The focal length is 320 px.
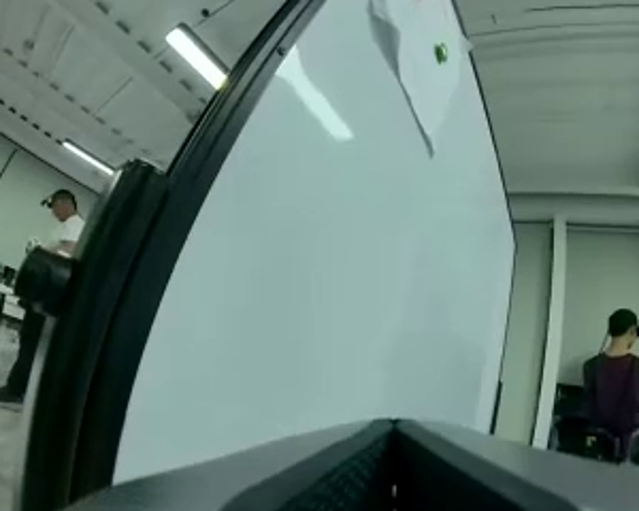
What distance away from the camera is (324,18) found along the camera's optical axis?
0.20 metres

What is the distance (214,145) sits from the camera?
0.489ft

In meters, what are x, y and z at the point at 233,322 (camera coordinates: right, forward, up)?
(-0.045, 0.165, -0.034)

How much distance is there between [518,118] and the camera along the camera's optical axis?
4.974 ft

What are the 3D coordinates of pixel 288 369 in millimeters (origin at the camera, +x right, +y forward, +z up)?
(-21, 195, -70)

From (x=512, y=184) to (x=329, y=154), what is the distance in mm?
2152

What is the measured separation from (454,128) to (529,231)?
1.87 meters

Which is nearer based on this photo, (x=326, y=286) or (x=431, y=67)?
(x=326, y=286)

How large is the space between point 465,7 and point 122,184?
63.69 inches

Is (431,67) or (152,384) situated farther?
(431,67)

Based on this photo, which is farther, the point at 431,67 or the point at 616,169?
the point at 616,169

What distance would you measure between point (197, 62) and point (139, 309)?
75.02 inches

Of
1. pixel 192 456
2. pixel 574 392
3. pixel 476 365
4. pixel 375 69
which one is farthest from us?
pixel 574 392

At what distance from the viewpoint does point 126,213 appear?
0.12 m

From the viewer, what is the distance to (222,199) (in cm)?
15.7

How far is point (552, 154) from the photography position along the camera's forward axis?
63.96 inches

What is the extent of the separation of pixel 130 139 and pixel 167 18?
5.164ft

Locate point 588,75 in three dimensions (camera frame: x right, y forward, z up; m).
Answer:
(1.232, 1.083, 0.905)

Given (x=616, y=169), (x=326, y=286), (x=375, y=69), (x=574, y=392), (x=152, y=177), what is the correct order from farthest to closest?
(x=616, y=169), (x=574, y=392), (x=375, y=69), (x=326, y=286), (x=152, y=177)

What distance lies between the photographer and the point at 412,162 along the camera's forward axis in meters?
0.31

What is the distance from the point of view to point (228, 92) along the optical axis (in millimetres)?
153

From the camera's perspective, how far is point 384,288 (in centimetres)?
28.3

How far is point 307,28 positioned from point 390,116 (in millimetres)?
116
